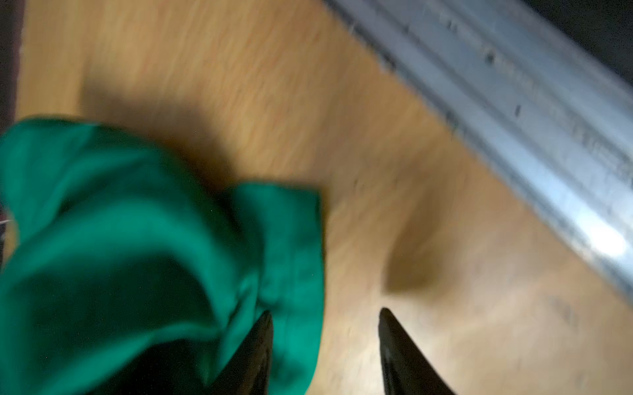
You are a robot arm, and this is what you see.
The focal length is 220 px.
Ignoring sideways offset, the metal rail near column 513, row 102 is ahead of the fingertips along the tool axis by 21 mm.
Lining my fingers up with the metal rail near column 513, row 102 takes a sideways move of 71 mm to the right.
